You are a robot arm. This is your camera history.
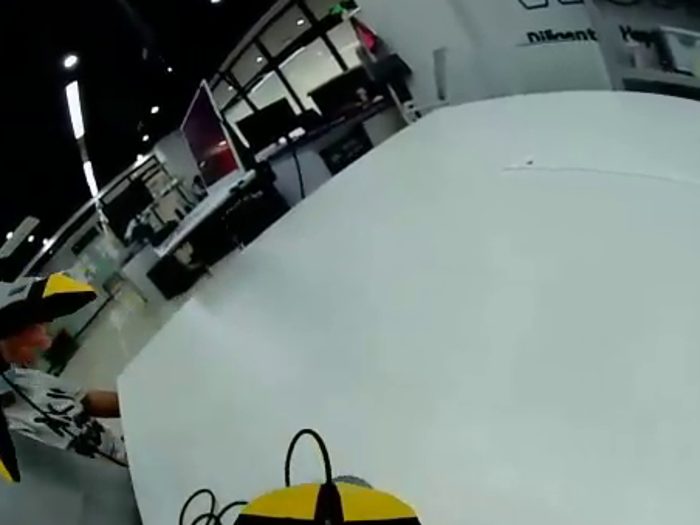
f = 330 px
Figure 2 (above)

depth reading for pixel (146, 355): 46.8cm
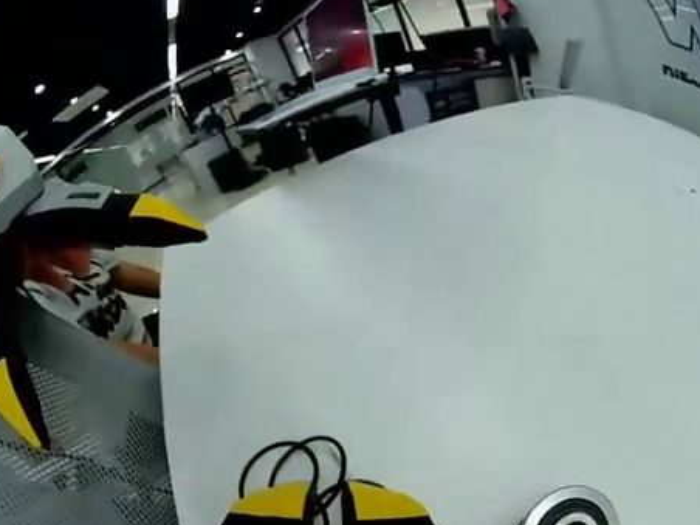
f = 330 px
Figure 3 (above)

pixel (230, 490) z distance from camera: 12.7cm
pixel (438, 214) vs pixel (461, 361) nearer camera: pixel (461, 361)
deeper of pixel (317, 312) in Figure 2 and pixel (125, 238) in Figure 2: pixel (125, 238) in Figure 2
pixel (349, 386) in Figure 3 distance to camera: 16.6cm
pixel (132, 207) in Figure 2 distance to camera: 291.7cm
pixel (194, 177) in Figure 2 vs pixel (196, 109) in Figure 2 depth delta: 411.2cm
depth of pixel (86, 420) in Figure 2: 51.3cm
